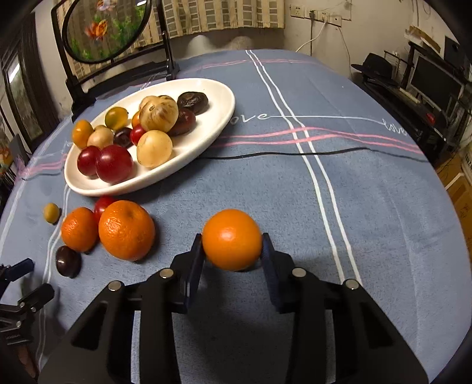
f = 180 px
[request] A graduated filter darkens the photo progressively toward its top edge. Which of the dark wrinkled fruit at column 195, row 102 or the orange at column 232, row 237 gets darkened more?
[reply] The dark wrinkled fruit.
[request] Looking from the bottom of the picture upward, is the dark wrinkled fruit at column 195, row 102 seen earlier than the orange at column 232, row 237?
[reply] No.
